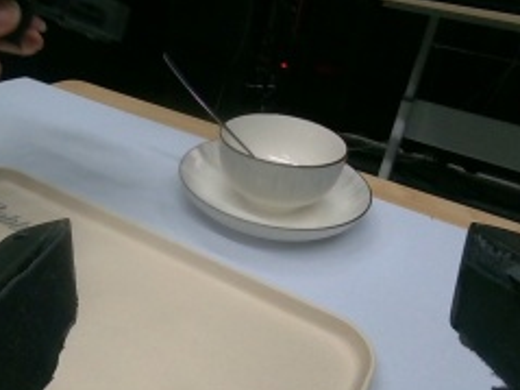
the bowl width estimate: 105 mm.
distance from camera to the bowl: 382 mm.
